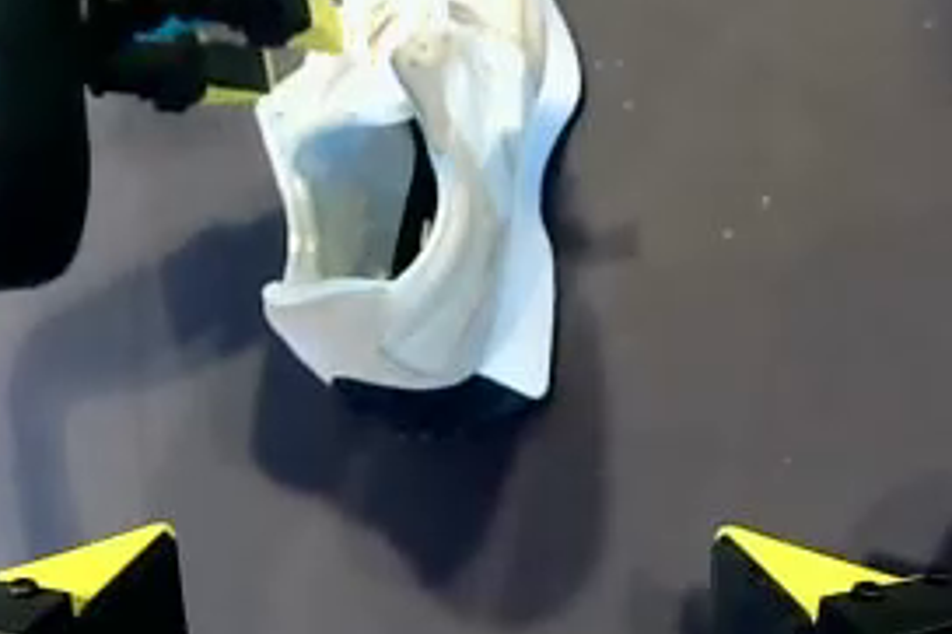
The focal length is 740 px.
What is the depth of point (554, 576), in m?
0.287
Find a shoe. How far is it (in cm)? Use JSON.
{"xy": [449, 232], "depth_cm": 28.4}
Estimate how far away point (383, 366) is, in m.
0.277
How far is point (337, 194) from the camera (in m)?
0.332
